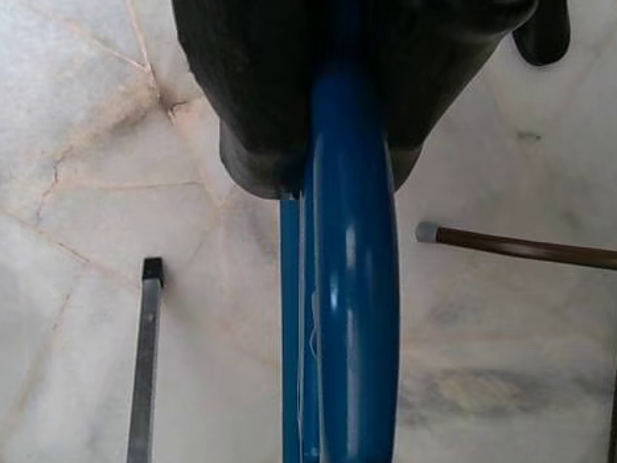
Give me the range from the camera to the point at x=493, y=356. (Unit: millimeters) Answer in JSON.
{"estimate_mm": 675}

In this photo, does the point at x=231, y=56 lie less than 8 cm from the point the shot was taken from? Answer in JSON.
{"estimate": true}

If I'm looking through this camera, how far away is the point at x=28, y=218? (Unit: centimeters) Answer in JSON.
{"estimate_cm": 61.0}

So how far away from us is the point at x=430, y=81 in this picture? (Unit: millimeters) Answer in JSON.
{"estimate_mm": 67}

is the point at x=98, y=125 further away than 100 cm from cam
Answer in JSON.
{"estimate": false}

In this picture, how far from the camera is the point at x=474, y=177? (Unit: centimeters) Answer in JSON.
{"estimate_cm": 64.8}

